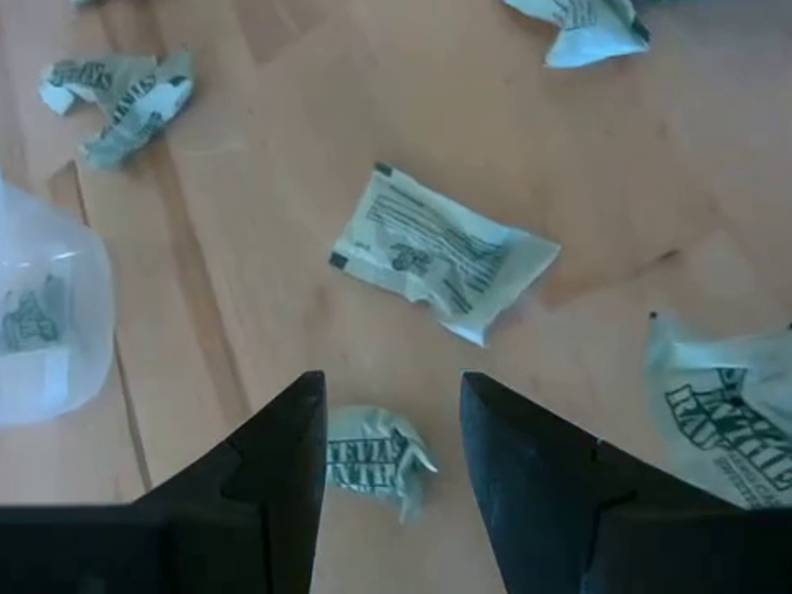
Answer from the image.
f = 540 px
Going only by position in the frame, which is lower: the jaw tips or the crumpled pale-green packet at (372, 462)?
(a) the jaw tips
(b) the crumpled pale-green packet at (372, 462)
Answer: b
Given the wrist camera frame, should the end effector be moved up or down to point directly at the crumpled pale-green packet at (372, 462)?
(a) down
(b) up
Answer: a
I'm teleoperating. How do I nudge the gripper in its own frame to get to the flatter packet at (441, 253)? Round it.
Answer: Right 1 cm; up 2 cm; forward 4 cm
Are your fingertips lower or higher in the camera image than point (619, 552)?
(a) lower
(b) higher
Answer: b
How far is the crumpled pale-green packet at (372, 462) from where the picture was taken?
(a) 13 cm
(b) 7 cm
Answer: a
